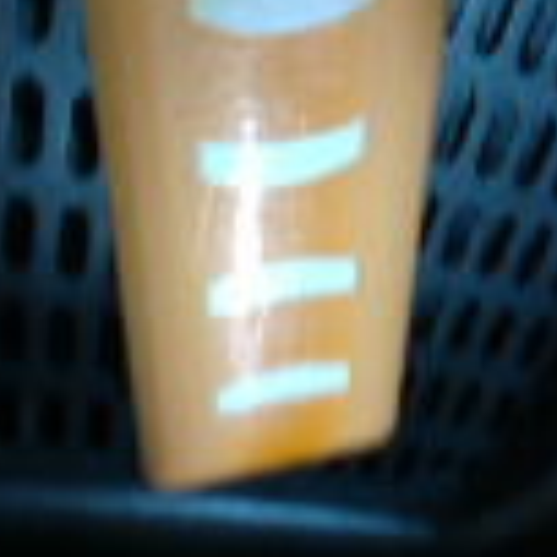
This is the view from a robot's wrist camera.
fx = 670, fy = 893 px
Q: Not the pixel distance, the real one: how far is pixel (x=2, y=95) from pixel (x=79, y=73)?
a) 1.1 inches
b) 0.6 inches
A: b)
Q: Farther one, pixel (x=2, y=95) or pixel (x=13, y=324)?
a) pixel (x=2, y=95)
b) pixel (x=13, y=324)
A: b)
Q: Is distance camera to pixel (x=24, y=122) smaller than 10 inches?
a) No
b) Yes
A: b)
Q: what is distance of pixel (x=79, y=73) to the camera
a) 2.6 inches
b) 10.3 inches
c) 5.2 inches
A: c)
Q: Depth of pixel (x=455, y=352) from the viewer?
a) 12.8 inches
b) 7.0 inches
c) 23.4 inches
A: b)
Q: Quick one: depth of pixel (x=84, y=144)?
a) 5.7 inches
b) 3.5 inches
A: a)
